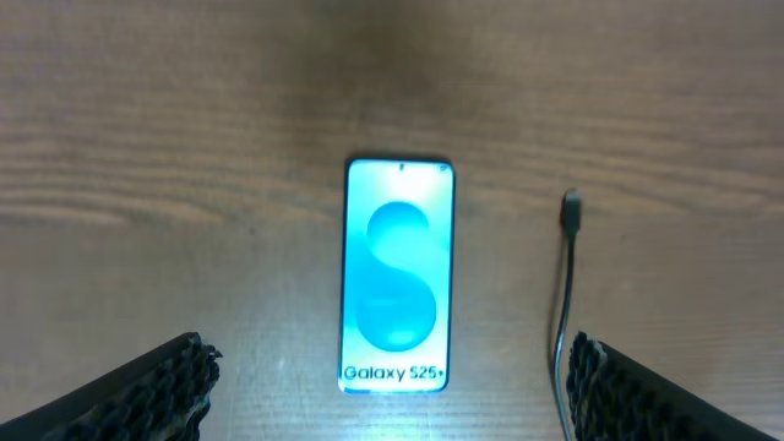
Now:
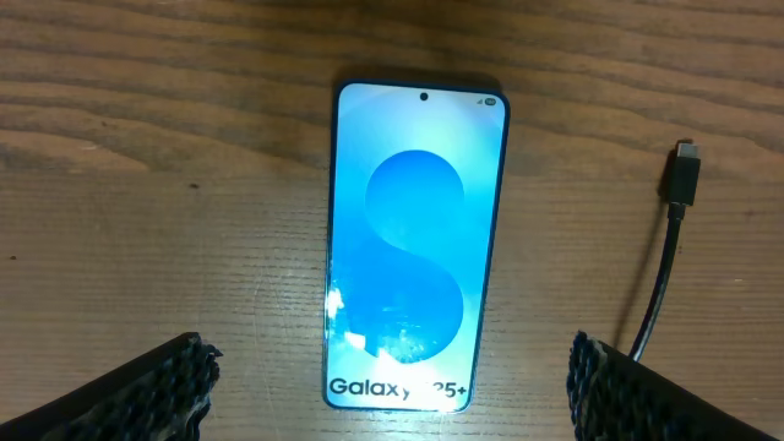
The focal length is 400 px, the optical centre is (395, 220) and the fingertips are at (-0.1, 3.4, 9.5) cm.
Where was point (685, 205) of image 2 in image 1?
[575, 230]
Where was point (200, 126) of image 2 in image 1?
[258, 191]
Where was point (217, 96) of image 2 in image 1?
[270, 172]
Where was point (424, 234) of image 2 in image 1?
[406, 256]
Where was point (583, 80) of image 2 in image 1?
[500, 155]
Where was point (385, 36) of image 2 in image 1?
[376, 133]
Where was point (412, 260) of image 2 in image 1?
[399, 274]
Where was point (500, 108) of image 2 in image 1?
[449, 172]
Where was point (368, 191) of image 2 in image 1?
[368, 228]
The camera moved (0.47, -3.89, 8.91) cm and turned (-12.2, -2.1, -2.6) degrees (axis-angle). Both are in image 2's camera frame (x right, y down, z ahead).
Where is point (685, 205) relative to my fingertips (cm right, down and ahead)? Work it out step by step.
Match in image 1: (575, 230)
Lens distortion: small
Without the rotation = (575, 230) rotated by (12.2, 2.1, 2.6) degrees = (597, 152)
Parallax in x = 597 - 685 = -88 px
Pixels from centre = 597 - 395 = 202 px
Depth = (focal length * move right - pixels from centre * move ahead) / parallax = (400 * 0.47 - 202 * 8.91) / (-88) = (188 - 1799.82) / (-88) = -1611.82 / (-88) = 18.3 cm
Right of the camera ≈ 13.5 cm
Down from the camera ≈ -0.7 cm
From the fingertips = (right, down, depth) - fingertips = (13.5, -0.7, 18.3) - (-0.1, 3.4, 9.5) = (13.6, -4.1, 8.8) cm
Would the fingertips close on that exact spot? no
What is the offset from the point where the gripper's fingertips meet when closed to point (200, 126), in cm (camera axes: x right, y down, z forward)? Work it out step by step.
Match in image 1: (258, 191)
Lens distortion: small
Without the rotation = (258, 191) rotated by (12.2, 2.1, 2.6) degrees = (272, 97)
Parallax in x = 272 - 200 = 72 px
Pixels from centre = 272 - 395 = -123 px
Depth = (focal length * move right - pixels from centre * move ahead) / parallax = (400 * 0.47 - (-123) * 8.91) / 72 = (188 - (-1095.93)) / 72 = 1283.93 / 72 = 17.8 cm
Right of the camera = (x - centre x) * depth / focal length = (200 - 395) * 17.8 / 400 = -8.7 cm
Down from the camera = (y - centre y) * depth / focal length = (126 - 220) * 17.8 / 400 = -4.2 cm
From the fingertips = (right, down, depth) - fingertips = (-8.7, -4.2, 17.8) - (-0.1, 3.4, 9.5) = (-8.6, -7.6, 8.3) cm
Would the fingertips close on that exact spot? no
